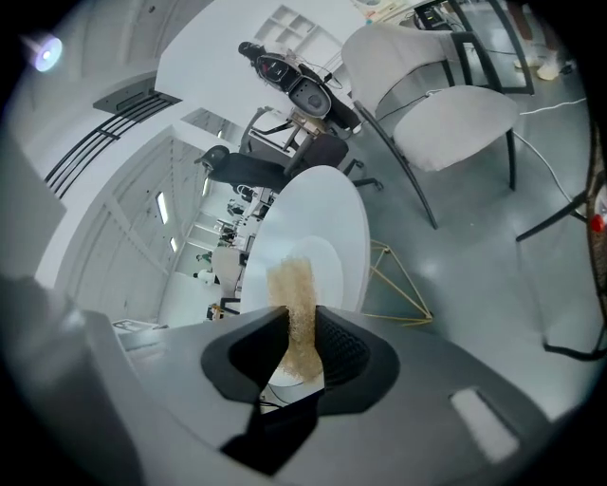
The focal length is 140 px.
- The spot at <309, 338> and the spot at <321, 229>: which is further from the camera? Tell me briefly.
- The spot at <321, 229>.
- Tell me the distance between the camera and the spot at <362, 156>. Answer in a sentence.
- The depth is 116.0 cm.
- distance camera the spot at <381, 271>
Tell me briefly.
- Roughly 71.6 cm.
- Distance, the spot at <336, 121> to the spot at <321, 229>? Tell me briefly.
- Roughly 195.1 cm in a straight line.
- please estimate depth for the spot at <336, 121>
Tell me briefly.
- Approximately 147.7 cm.
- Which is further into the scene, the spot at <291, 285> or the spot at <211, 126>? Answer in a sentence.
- That would be the spot at <211, 126>.
